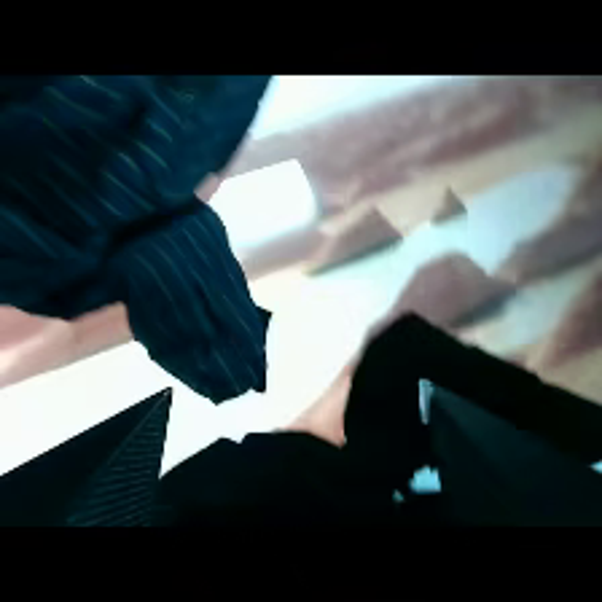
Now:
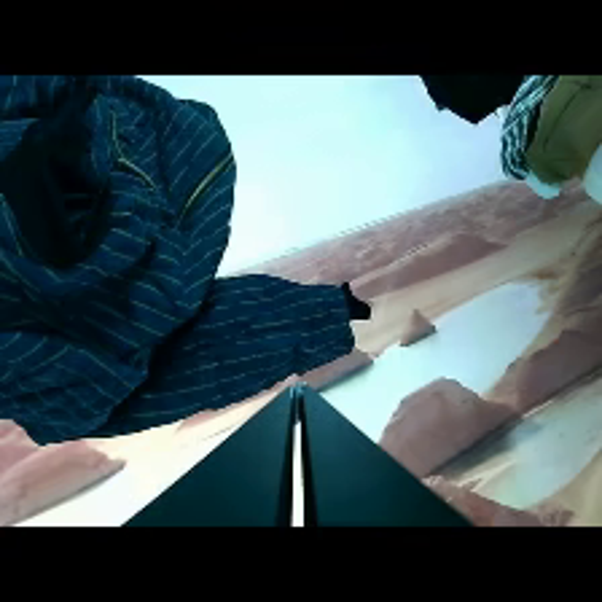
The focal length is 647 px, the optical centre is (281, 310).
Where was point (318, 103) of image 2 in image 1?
out of view
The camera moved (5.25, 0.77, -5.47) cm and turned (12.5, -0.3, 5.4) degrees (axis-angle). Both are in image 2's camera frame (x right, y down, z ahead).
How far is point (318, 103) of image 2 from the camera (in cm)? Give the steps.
Match in image 1: out of view, so can't triangulate
Depth by eye ≈ 88.0 cm
